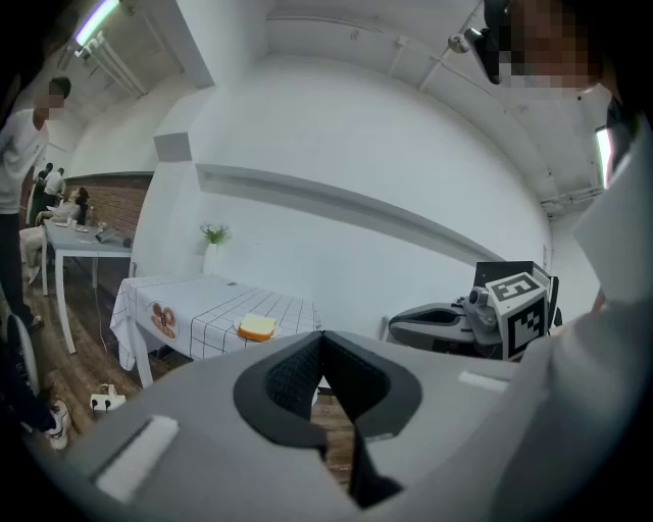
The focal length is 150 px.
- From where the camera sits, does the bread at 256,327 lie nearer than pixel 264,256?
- yes
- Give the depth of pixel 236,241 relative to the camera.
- Close to 965 mm.
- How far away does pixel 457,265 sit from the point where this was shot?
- It's 1129 mm away.
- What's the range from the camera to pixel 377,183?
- Approximately 895 mm.
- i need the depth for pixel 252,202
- The depth is 976 mm.
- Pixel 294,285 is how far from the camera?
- I'd say 1000 mm.
